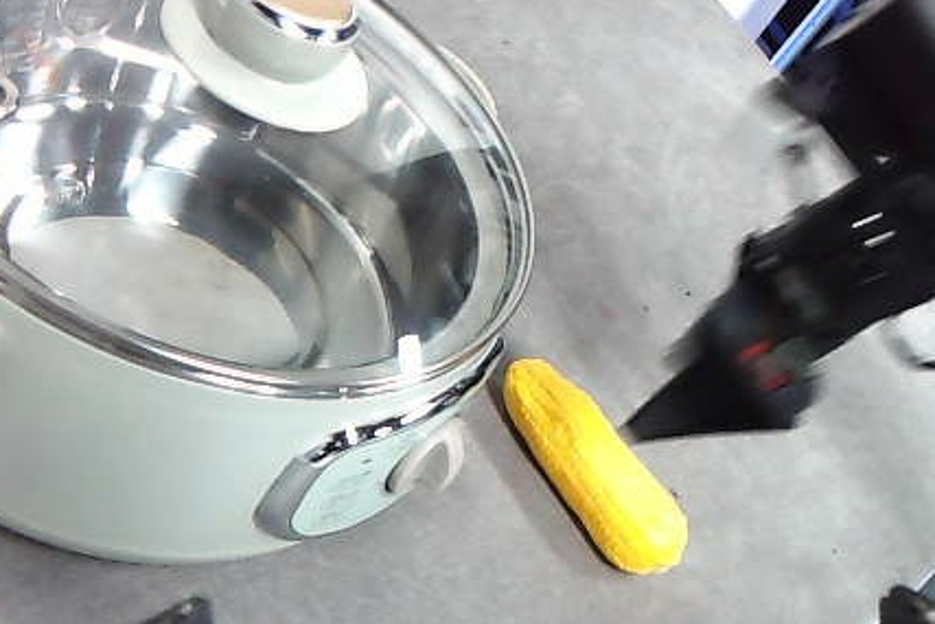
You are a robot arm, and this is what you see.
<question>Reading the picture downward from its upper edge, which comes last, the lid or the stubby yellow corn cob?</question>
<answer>The stubby yellow corn cob.</answer>
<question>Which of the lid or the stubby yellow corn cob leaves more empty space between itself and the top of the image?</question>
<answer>The stubby yellow corn cob.</answer>
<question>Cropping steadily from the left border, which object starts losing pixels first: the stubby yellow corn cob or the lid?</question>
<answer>The lid.</answer>
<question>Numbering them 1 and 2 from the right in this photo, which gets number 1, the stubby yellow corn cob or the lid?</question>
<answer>The stubby yellow corn cob.</answer>
